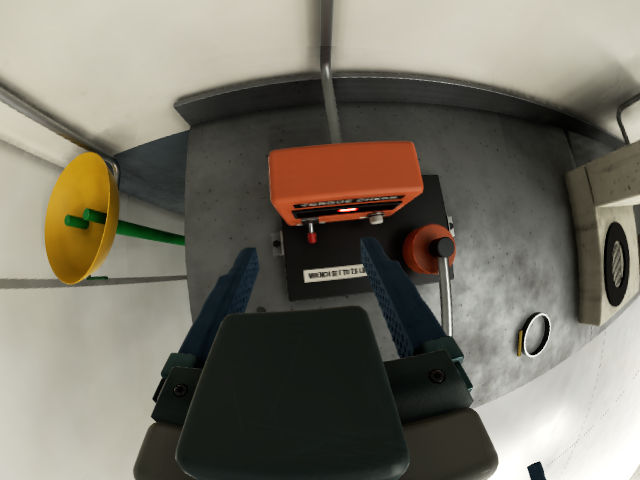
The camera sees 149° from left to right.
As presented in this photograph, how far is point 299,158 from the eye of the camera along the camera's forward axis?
10.54 inches

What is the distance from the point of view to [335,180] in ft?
0.87

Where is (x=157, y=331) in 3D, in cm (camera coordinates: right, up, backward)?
(-72.9, -41.1, -88.8)

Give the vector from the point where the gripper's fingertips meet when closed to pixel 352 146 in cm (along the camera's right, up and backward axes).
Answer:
(4.5, 11.7, -10.1)

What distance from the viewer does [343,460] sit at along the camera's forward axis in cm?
2.1

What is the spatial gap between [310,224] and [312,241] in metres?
0.03

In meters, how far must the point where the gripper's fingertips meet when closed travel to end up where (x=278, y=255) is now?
0.27

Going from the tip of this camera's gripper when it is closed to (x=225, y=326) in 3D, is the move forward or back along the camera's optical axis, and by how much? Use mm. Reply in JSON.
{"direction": "back", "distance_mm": 123}

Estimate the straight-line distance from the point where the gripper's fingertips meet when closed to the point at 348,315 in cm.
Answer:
12.3

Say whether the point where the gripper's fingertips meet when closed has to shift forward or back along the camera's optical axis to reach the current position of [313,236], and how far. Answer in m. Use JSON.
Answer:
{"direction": "forward", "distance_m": 0.205}

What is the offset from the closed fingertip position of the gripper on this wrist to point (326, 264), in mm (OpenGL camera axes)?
(18, -31, -237)

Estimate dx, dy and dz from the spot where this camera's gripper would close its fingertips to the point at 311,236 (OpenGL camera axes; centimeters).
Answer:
(-0.5, 1.4, -20.4)

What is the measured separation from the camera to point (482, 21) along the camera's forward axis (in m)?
0.22

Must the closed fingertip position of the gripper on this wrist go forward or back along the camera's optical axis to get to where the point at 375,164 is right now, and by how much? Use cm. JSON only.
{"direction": "forward", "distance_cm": 9.9}

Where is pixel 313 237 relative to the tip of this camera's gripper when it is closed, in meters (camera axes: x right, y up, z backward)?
(-0.002, 0.013, -0.205)

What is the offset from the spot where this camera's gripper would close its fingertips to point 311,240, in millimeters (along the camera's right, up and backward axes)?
(-5, 8, -206)

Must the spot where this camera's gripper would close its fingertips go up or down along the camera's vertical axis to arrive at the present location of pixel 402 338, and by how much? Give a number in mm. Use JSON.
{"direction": "down", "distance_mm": 28}

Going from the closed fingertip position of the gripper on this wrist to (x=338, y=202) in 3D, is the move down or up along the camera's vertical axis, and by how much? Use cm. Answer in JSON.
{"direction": "up", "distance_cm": 5.2}
